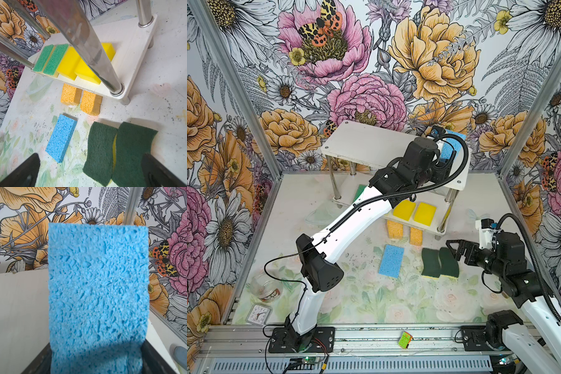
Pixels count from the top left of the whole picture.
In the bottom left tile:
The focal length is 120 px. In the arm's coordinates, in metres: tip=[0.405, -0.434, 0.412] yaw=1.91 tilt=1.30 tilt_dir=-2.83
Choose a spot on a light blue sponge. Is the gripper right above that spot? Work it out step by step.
Light blue sponge: at (98, 285)
Spot straight below the gripper: (98, 345)
Offset right in the image ≈ -0.005 m
Offset up in the image ≈ 0.018 m
Image right, in the arm's axes = (cos(yaw), sin(yaw)) = (cos(1.91), sin(1.91)) = (-0.333, 0.943)
Image up, in the arm's axes = (-sin(yaw), cos(yaw)) = (-0.943, -0.333)
Move = offset right * image right + offset up * image up = -0.005 * (-0.333, 0.943) + 0.018 * (-0.943, -0.333) = (-0.015, -0.011) m
Target = tip + move = (0.405, -0.434) + (-0.015, -0.011) = (0.390, -0.445) m
Distance to move = sqrt((-0.015)^2 + (-0.011)^2) = 0.019 m
Lined up (within 0.02 m)? 0.019 < 0.02, so yes
